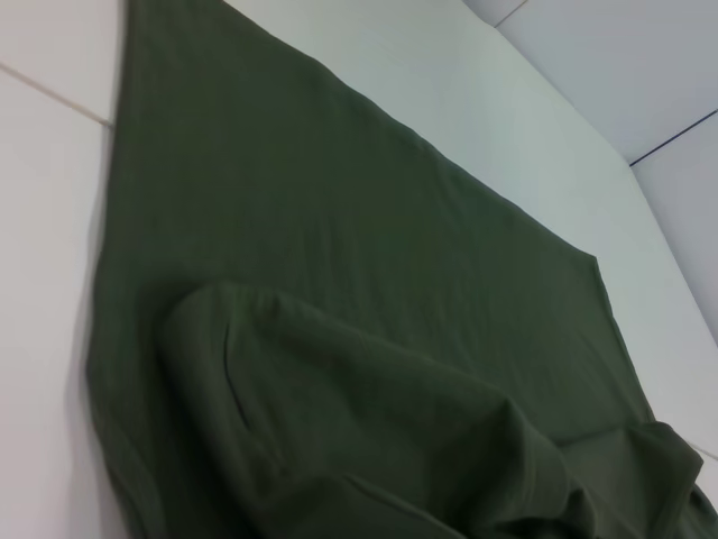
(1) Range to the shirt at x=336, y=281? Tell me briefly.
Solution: Somewhere near 35.6 centimetres.
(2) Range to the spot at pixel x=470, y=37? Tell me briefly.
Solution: Somewhere near 80.6 centimetres.
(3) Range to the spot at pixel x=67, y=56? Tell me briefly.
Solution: Somewhere near 30.3 centimetres.
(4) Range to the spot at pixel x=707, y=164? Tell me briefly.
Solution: Somewhere near 105.5 centimetres.
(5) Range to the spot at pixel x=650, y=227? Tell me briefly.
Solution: Somewhere near 100.4 centimetres.
